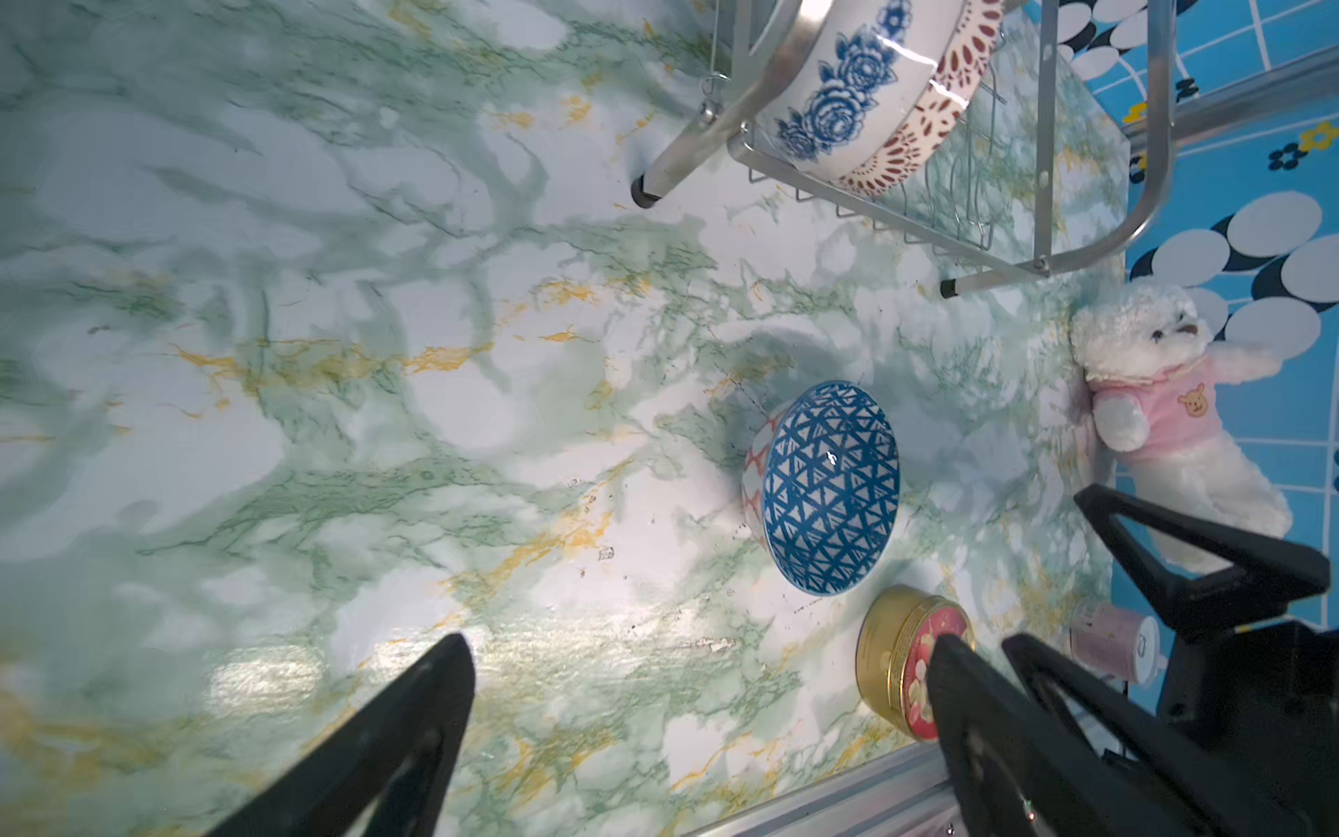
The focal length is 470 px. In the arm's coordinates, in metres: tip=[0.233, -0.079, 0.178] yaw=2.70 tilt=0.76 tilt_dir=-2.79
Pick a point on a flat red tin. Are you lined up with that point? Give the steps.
Flat red tin: pixel (898, 662)
Going straight down, the gripper lands at: (508, 516)
Gap right in the image ≈ 0.263 m
Gap up in the image ≈ -0.122 m
Image right, in the arm's axes = (cos(yaw), sin(yaw)) = (cos(2.70), sin(2.70)) = (-0.904, 0.427)
Image up, in the arm's axes = (-sin(yaw), cos(yaw)) = (-0.427, -0.904)
Move = gap right × image right + gap up × image up = 0.263 × (-0.904, 0.427) + (-0.122) × (-0.427, -0.904) = (-0.186, 0.223) m
Target = tip + move = (0.233, -0.079) + (-0.186, 0.223) = (0.047, 0.144) m
Length of the move = √((-0.186)² + 0.223²) = 0.290 m
Lined up (within 0.02 m)? 0.290 ≥ 0.02, so no
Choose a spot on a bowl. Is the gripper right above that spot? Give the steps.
Bowl: pixel (829, 485)
Going straight down, the gripper lands at: (508, 516)
Gap right in the image ≈ 0.213 m
Gap up in the image ≈ 0.000 m
Image right, in the arm's axes = (cos(yaw), sin(yaw)) = (cos(2.70), sin(2.70)) = (-0.904, 0.427)
Image up, in the arm's axes = (-sin(yaw), cos(yaw)) = (-0.427, -0.904)
Move = gap right × image right + gap up × image up = 0.213 × (-0.904, 0.427) + 0.000 × (-0.427, -0.904) = (-0.193, 0.091) m
Target = tip + move = (0.233, -0.079) + (-0.193, 0.091) = (0.040, 0.012) m
Length of the move = √((-0.193)² + 0.091²) = 0.213 m
Lined up (within 0.02 m)? 0.213 ≥ 0.02, so no
